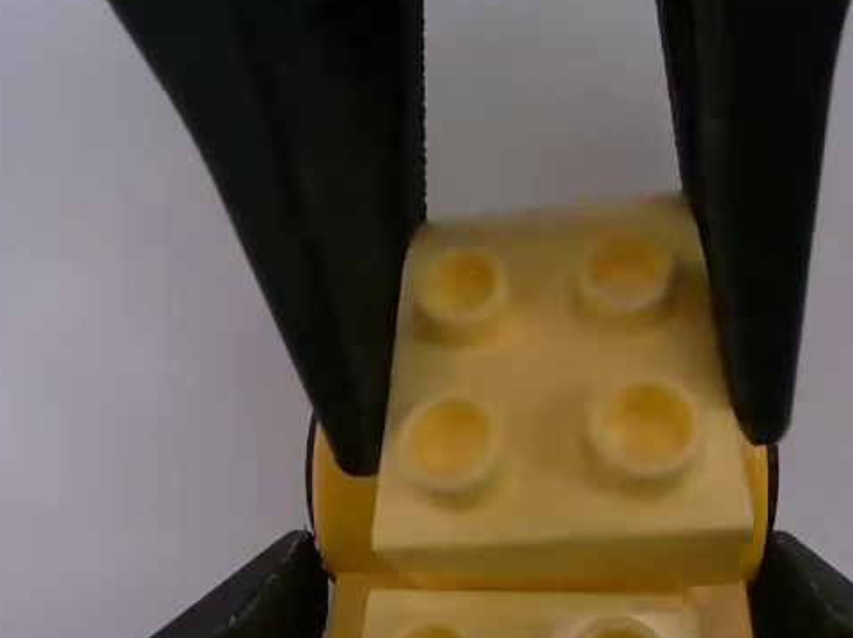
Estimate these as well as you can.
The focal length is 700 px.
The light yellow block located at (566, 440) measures 0.033m across.
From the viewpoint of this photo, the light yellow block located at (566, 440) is 0.064m away.
